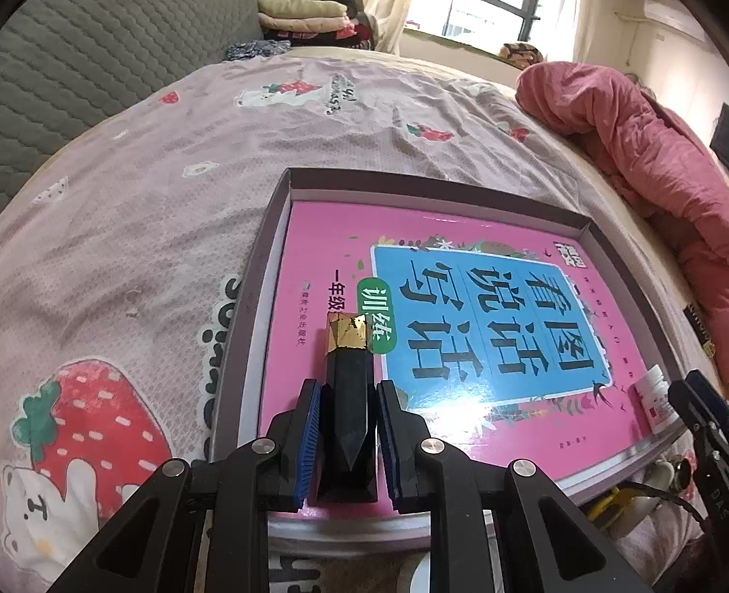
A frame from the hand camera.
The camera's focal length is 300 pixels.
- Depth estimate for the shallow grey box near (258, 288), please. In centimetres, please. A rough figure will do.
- 15 centimetres
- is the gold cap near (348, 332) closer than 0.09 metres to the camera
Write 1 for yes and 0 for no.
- 0
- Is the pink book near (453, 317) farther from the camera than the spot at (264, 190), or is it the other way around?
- The spot at (264, 190)
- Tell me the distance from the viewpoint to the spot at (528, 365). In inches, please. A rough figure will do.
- 6 inches
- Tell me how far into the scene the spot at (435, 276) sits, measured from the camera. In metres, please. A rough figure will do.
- 0.19 metres
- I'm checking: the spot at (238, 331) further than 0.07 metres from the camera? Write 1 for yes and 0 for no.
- 1
